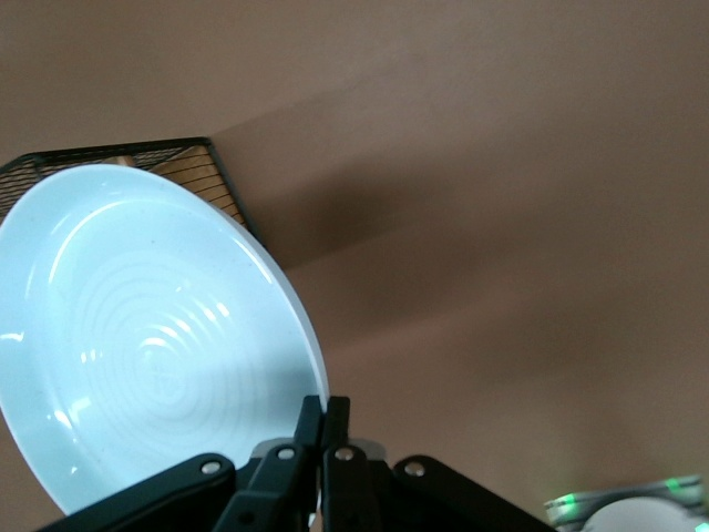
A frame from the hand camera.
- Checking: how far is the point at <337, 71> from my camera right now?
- About 46.3 cm.
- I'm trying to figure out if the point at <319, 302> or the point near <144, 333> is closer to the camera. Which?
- The point near <144, 333>.
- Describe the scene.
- A black gripper holds a shiny, pale round dish by its rim above a plain brownish surface. Part of a black wire rack or basket shows behind the dish. At the lower right corner there is a partly visible white rounded object next to something with bright green spots.
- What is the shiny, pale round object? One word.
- Plate
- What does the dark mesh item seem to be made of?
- It seems to be made of black metal wire.
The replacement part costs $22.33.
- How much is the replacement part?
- The replacement part costs $22.33.
